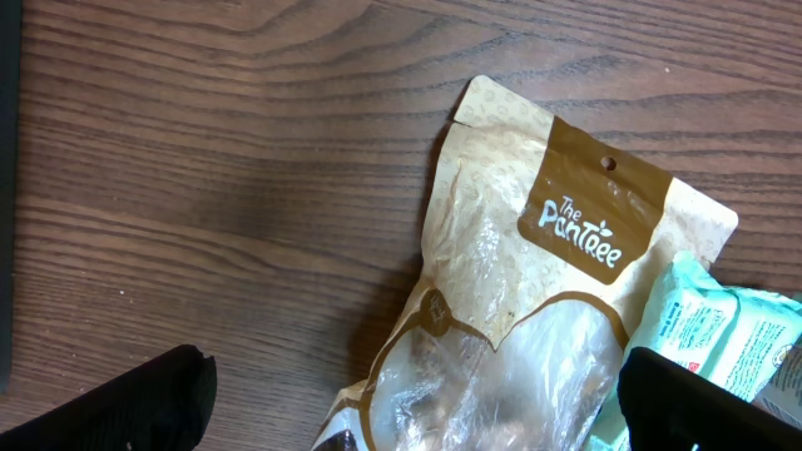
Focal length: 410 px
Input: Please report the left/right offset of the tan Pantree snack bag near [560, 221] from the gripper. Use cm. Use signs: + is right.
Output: +7.1
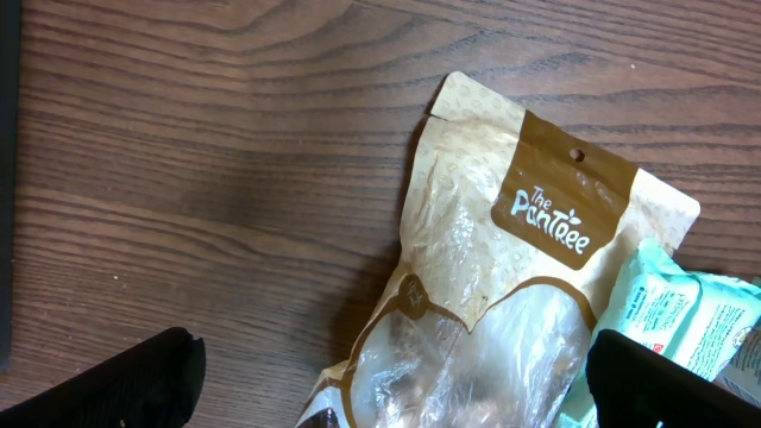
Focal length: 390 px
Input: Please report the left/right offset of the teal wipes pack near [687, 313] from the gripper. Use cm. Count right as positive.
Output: +14.6
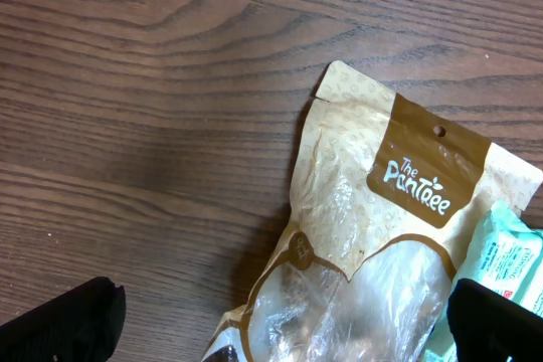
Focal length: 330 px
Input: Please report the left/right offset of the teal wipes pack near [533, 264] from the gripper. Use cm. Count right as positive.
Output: +14.6
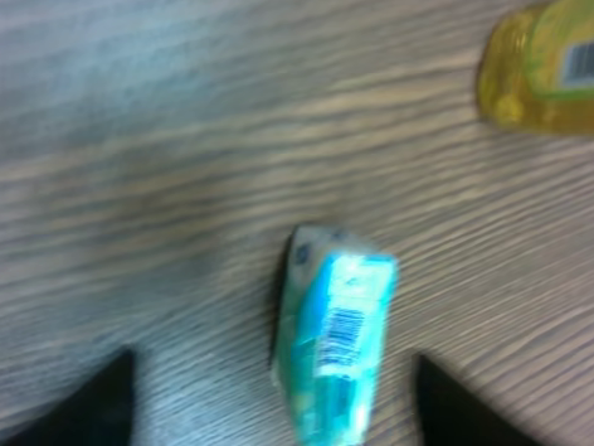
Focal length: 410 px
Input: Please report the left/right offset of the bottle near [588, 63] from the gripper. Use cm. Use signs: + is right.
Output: +11.2
